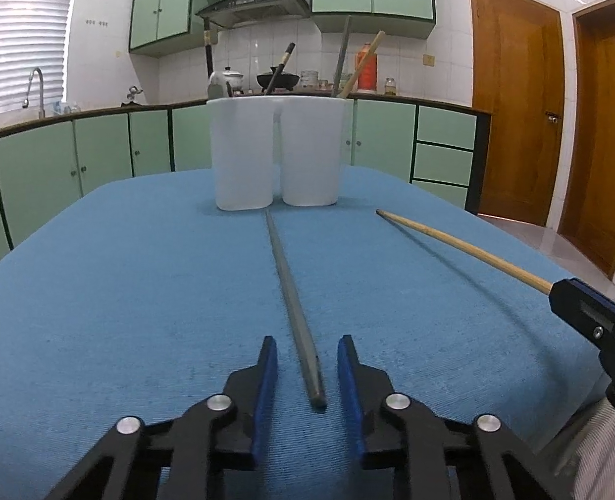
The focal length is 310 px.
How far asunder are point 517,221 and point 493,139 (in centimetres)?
72.5

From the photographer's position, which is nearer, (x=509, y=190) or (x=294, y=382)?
(x=294, y=382)

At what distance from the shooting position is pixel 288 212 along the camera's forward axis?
31.8 cm

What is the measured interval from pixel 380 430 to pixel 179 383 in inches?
3.31

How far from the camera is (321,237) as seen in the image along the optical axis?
0.256 metres

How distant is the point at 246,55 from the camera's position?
82.21 inches

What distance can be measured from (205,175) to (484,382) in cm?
51.3

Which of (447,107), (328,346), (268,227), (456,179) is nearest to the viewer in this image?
(328,346)

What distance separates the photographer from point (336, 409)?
0.341 feet

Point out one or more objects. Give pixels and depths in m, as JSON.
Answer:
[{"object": "blue cloth-covered table", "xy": [108, 286], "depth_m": 0.174}, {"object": "two-compartment white plastic utensil holder", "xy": [245, 152], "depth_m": 0.303}, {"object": "long grey metal chopstick", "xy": [292, 296], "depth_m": 0.167}]

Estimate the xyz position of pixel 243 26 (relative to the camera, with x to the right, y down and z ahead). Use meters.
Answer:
(-0.522, -1.863, 1.979)

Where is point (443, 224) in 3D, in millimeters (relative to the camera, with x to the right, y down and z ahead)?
(148, -29, 308)

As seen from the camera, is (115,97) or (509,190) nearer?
(115,97)

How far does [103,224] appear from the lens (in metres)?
0.287

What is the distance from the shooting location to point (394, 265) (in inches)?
8.46

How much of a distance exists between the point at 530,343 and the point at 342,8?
205.7cm

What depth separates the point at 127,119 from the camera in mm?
1486

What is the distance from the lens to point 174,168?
205.4 cm
